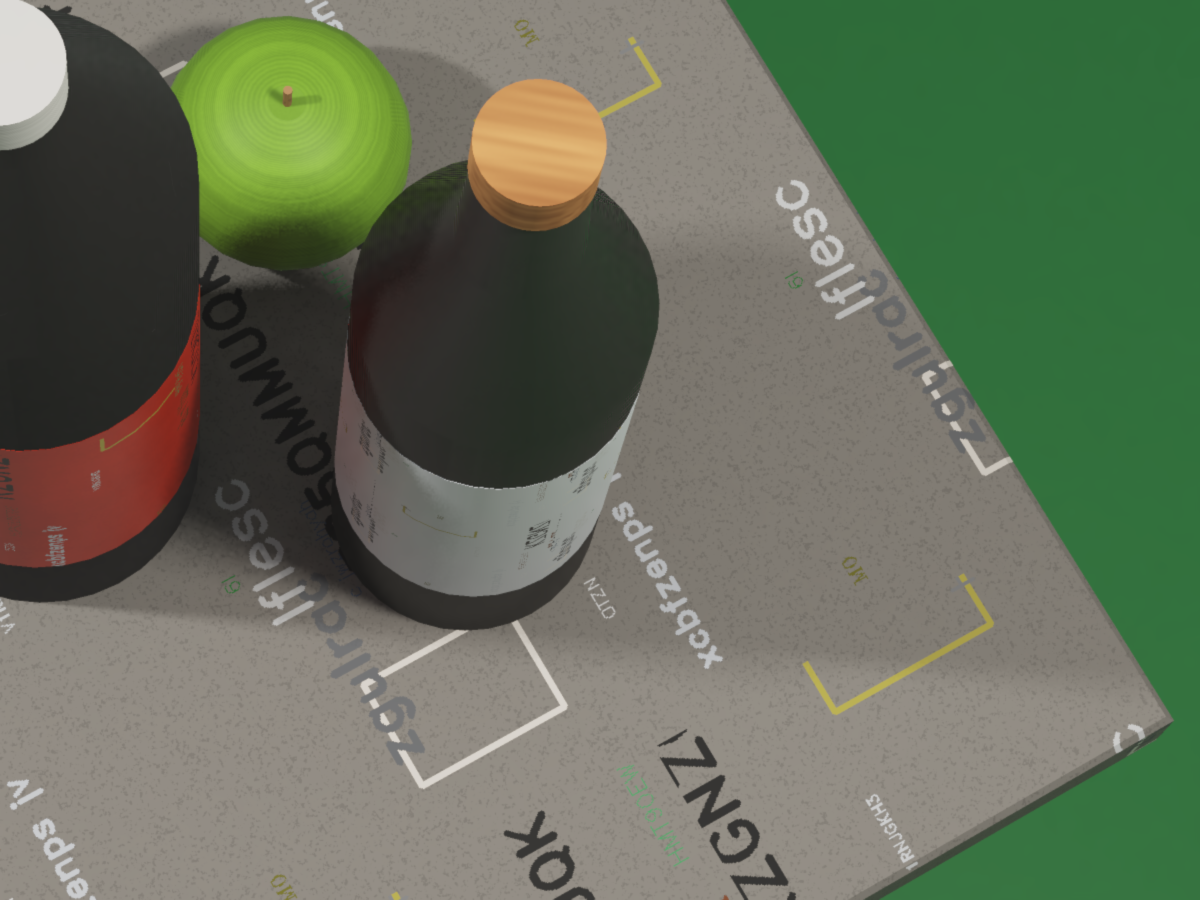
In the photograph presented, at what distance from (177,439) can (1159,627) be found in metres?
0.92

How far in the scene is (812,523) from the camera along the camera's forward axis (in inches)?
51.53

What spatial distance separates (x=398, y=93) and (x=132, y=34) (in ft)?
0.31

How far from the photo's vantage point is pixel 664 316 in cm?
132.2

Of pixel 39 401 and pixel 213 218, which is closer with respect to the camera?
pixel 39 401

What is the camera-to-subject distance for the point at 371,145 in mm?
1268

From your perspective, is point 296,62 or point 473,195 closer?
point 473,195

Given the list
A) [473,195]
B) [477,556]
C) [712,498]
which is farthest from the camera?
[712,498]

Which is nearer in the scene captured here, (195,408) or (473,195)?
(473,195)

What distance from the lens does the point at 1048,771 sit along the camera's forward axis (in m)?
1.29

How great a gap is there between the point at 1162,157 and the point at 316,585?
2.975ft

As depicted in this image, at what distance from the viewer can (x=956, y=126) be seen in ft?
6.92

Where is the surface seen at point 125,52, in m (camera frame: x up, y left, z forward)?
(0.094, 0.112, 1.075)

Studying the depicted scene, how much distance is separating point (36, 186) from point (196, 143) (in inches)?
9.56

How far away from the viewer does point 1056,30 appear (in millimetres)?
2127

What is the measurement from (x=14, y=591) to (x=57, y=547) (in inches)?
2.01

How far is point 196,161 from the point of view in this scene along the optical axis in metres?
1.08

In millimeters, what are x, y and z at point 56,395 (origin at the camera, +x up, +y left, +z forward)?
(13, 130, 1094)

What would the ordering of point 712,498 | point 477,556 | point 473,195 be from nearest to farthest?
point 473,195 → point 477,556 → point 712,498

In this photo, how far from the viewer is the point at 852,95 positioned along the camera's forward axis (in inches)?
83.05

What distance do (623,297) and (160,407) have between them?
0.13 metres

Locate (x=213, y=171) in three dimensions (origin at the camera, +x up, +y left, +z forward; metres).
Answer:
(0.077, 0.107, 1.263)

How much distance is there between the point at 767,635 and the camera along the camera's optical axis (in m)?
1.30
